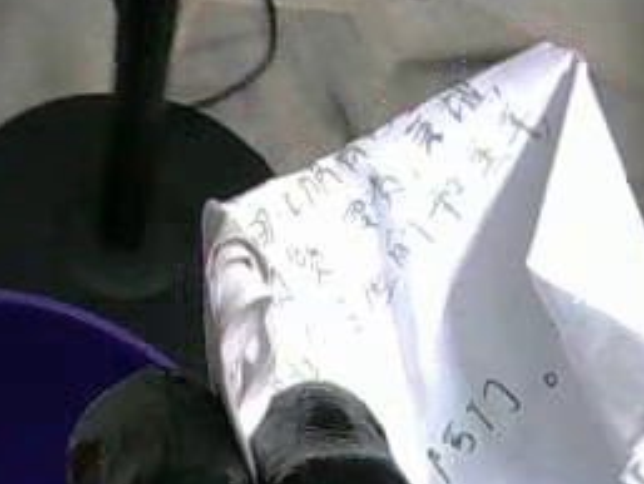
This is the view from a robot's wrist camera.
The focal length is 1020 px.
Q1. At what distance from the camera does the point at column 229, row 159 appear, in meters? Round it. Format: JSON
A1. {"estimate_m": 0.86}

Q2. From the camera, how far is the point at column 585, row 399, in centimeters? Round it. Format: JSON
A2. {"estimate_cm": 12}

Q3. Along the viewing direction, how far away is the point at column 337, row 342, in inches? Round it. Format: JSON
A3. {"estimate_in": 5}

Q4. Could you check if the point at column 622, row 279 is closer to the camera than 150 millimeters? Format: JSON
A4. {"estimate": true}

